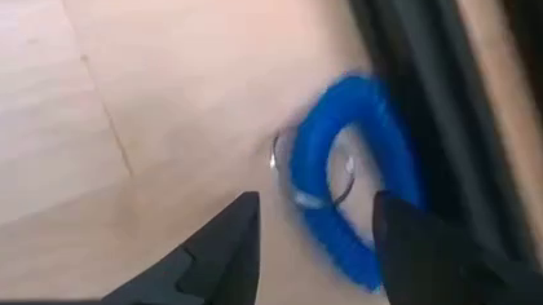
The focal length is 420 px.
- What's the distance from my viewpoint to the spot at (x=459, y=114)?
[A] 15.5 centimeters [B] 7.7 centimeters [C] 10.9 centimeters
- C
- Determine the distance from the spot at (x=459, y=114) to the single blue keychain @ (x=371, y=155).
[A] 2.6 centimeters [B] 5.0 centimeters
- A
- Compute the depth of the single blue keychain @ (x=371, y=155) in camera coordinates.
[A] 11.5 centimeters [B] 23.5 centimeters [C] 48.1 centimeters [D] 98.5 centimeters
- A
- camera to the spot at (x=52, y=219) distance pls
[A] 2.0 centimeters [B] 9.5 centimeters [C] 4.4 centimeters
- B
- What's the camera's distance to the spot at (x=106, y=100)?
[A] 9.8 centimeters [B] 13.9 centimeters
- A
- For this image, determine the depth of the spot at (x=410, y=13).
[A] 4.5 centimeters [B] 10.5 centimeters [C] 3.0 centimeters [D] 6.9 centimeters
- B
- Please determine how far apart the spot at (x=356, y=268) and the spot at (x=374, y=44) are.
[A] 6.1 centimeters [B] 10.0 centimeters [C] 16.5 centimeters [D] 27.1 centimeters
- A
